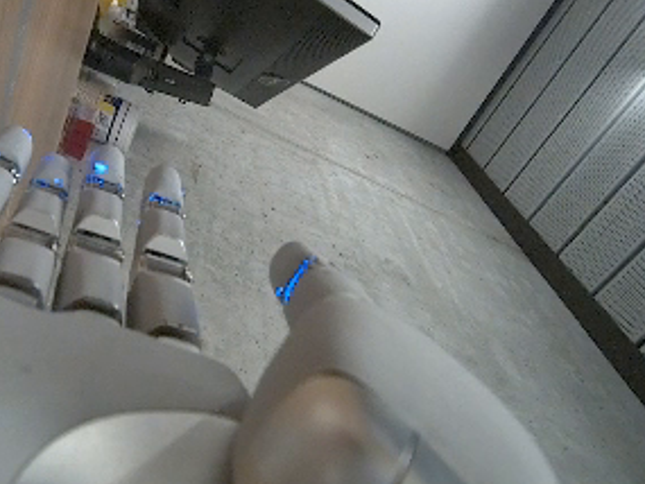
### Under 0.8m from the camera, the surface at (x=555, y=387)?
No.

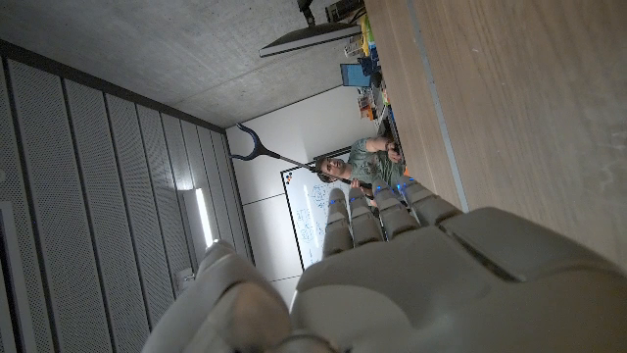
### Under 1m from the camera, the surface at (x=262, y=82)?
No.

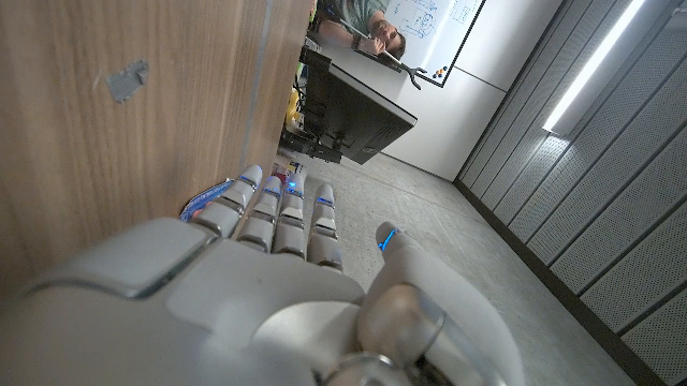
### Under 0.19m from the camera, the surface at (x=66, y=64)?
Yes.

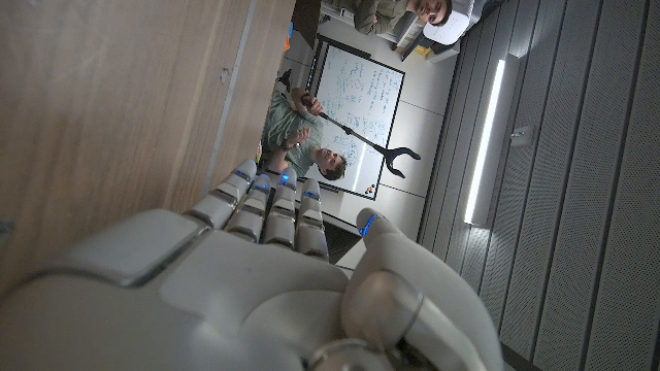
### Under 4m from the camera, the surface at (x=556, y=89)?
Yes.

